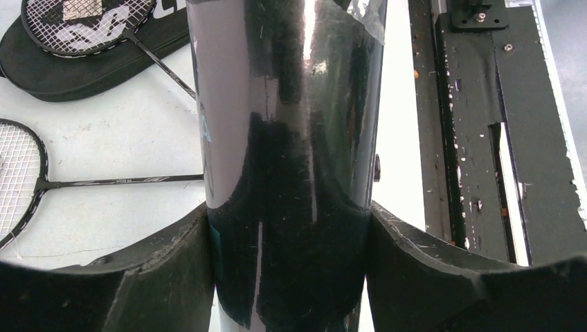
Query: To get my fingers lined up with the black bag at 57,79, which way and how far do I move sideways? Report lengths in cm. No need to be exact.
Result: left by 32 cm
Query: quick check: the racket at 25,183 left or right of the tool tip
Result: left
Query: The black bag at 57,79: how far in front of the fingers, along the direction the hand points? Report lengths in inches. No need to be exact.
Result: approx. 11 in
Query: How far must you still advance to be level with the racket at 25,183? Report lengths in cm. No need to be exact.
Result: approx. 14 cm
